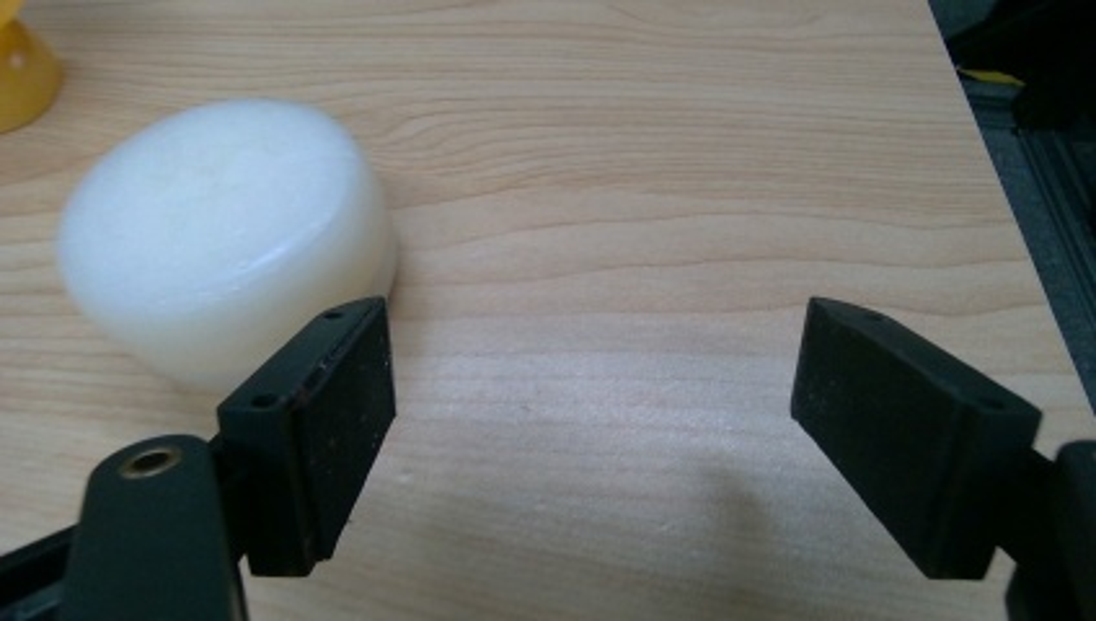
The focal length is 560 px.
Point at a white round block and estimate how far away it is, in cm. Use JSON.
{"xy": [226, 236], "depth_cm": 11.0}
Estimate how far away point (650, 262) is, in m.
0.149
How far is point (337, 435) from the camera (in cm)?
7.5
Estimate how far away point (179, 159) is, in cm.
12.1
